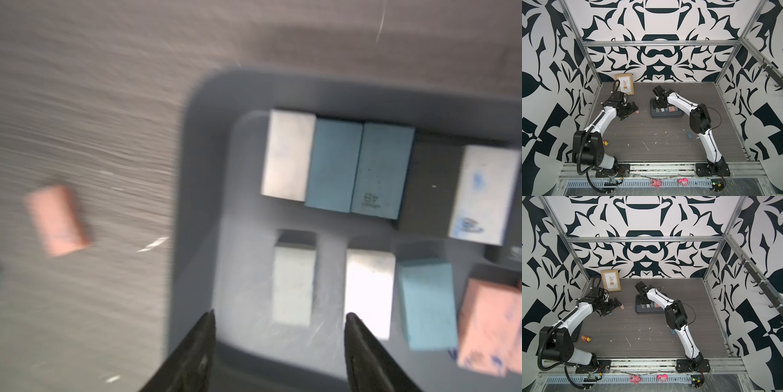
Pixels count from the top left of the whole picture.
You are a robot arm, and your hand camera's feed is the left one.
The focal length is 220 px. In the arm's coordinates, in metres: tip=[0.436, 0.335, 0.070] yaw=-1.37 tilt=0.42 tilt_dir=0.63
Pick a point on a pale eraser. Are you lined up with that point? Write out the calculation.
Pale eraser: at (292, 284)
Where the gripper would land: (297, 282)
Offset right in the image ~ -0.003 m
Offset up in the image ~ -0.001 m
Image right, in the arm's axes = (cos(yaw), sin(yaw)) = (cos(-1.37), sin(-1.37)) = (0.199, -0.980)
Image up, in the arm's axes = (-sin(yaw), cos(yaw)) = (0.980, 0.199)
Move = offset right * image right + offset up * image up = -0.003 * (0.199, -0.980) + (-0.001) * (0.980, 0.199) = (-0.002, 0.003) m
Target = tip + move = (0.436, 0.335) + (-0.002, 0.003) = (0.434, 0.338) m
Length of the move = sqrt((-0.002)**2 + 0.003**2) = 0.004 m
Lined up (within 0.02 m)? 0.004 < 0.02, so yes
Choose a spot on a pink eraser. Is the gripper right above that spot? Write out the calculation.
Pink eraser: at (58, 221)
Where the gripper would land: (297, 282)
Offset right in the image ~ -0.172 m
Offset up in the image ~ 0.028 m
Image right, in the arm's axes = (cos(yaw), sin(yaw)) = (cos(-1.37), sin(-1.37)) = (0.199, -0.980)
Image up, in the arm's axes = (-sin(yaw), cos(yaw)) = (0.980, 0.199)
Move = offset right * image right + offset up * image up = -0.172 * (0.199, -0.980) + 0.028 * (0.980, 0.199) = (-0.007, 0.174) m
Target = tip + move = (0.436, 0.335) + (-0.007, 0.174) = (0.429, 0.509) m
Length of the move = sqrt((-0.007)**2 + 0.174**2) = 0.174 m
Lined up (within 0.02 m)? 0.174 >= 0.02, so no
